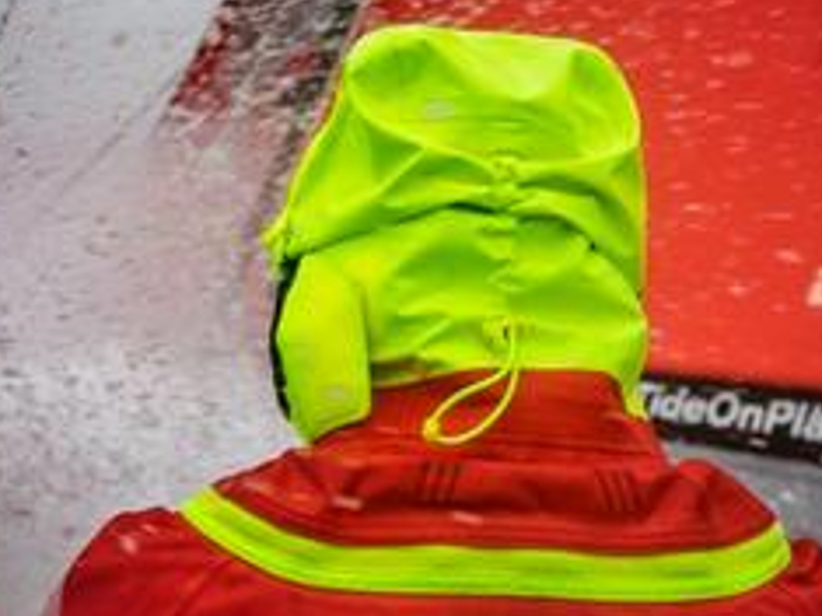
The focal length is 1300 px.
Is the surface at (512, 159) nearer to the camera than the yellow reflective strip on jacket at pixel (491, 561), or the other way round?

the yellow reflective strip on jacket at pixel (491, 561)

Find the real distance, not the image one, between the neon yellow hood at pixel (463, 222) and the yellow reflective strip on jacket at pixel (491, 561).

~0.225m

Camera distance of the surface at (505, 148)?

0.814m, roughly.

What's the z-distance of the neon yellow hood at pixel (463, 222) from the camera?

Maybe 0.792m.

